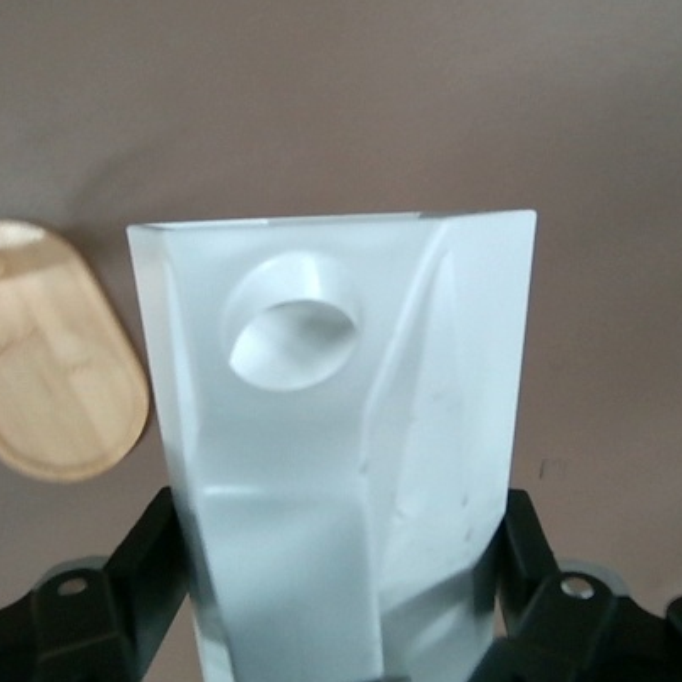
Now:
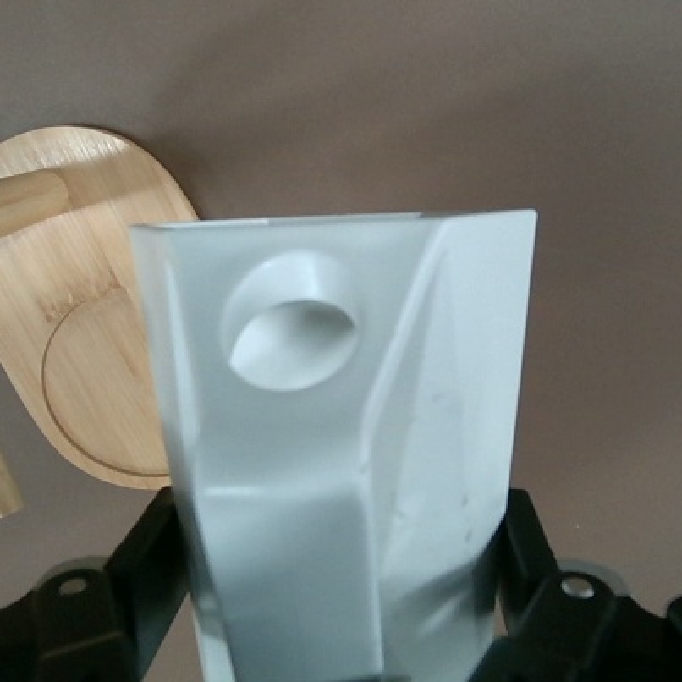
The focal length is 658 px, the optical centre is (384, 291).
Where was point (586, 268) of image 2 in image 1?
hidden
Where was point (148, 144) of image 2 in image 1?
[63, 233]
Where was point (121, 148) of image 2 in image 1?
[42, 235]
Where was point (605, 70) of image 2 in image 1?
[384, 183]
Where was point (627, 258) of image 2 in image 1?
hidden
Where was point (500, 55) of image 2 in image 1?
[308, 173]
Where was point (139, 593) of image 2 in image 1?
on the gripper
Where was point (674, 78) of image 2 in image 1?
[435, 188]
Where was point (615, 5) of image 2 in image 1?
[388, 140]
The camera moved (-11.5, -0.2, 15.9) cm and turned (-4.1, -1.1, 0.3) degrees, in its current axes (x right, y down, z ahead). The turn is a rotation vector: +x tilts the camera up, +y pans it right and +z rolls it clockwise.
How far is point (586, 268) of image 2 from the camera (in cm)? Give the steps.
Same point in image 1: hidden, so can't triangulate
Depth by eye ≈ 40.1 cm
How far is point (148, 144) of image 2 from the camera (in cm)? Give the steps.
Same point in image 1: (63, 233)
Lens distortion: small
Corrected for the turn = (63, 233) rotated by (4.1, 1.1, -0.3) degrees = (75, 188)
Shift in x = 75 - 148 = -73 px
Pixels from centre = 75 - 384 = -309 px
Depth = (focal length × move right - pixels from centre × move ahead) / shift = (658 × (-11.5) - (-309) × 15.9) / (-73) = (-7567 - (-4913.1)) / (-73) = -2653.9 / (-73) = 36.4 cm
